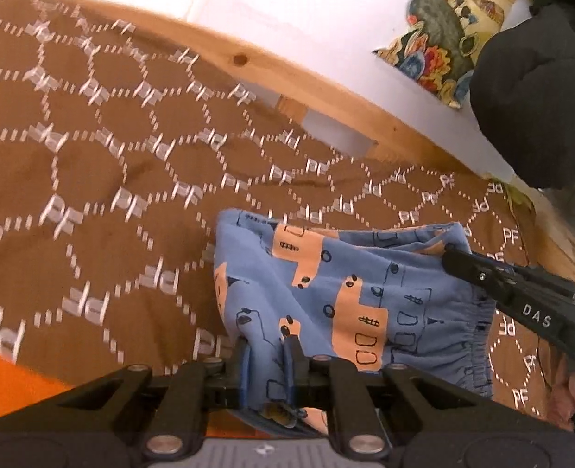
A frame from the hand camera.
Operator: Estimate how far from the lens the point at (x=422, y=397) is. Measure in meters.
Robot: Approximately 0.074 meters.
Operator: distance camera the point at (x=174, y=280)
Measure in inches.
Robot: The point at (x=174, y=280) sits about 10.8 inches away.
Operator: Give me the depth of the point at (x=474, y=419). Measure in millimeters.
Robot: Its depth is about 60 millimeters.
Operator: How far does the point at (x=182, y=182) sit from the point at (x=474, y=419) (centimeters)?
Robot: Somewhere around 34.5 centimeters.
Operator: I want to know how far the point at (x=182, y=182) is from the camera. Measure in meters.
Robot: 0.353 meters.
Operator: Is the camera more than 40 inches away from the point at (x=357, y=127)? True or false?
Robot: false
